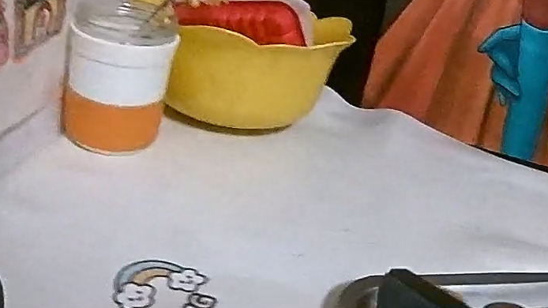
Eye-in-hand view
A puck slides from the jar horizontally toward the right border of the image. Will it go over the image's central vertical line?
yes
Pulling the jar toward the side edge of the photo it's closest to: left or right?
left
